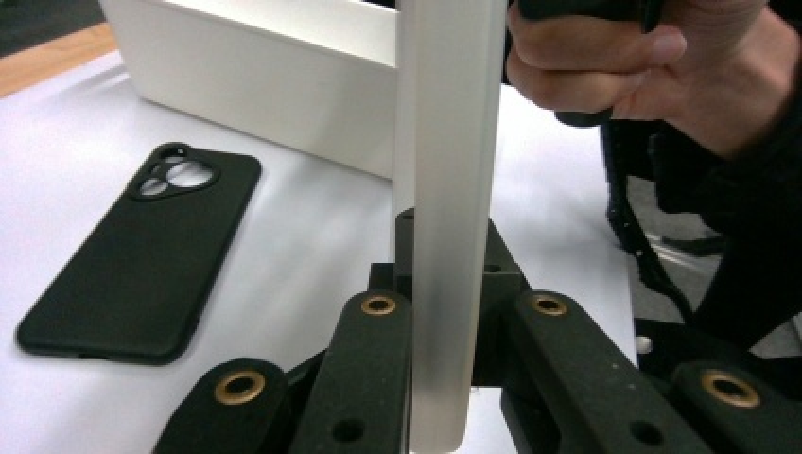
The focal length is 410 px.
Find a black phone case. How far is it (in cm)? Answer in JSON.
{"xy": [118, 309], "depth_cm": 20.5}
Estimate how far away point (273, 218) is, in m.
0.278
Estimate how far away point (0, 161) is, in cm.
27.8
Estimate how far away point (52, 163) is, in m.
0.283
